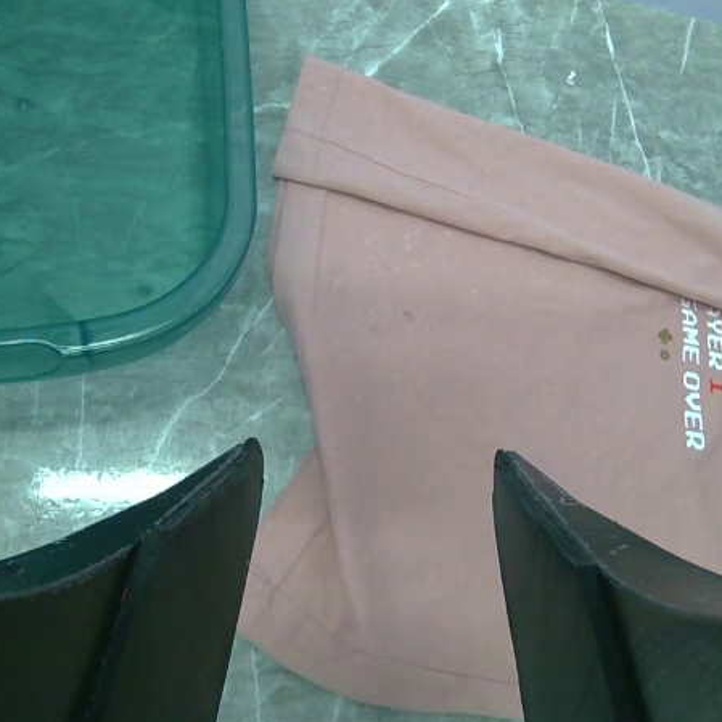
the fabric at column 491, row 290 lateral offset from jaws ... right: 61 mm
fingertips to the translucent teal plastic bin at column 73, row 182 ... 314 mm
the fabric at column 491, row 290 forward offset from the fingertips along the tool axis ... 230 mm
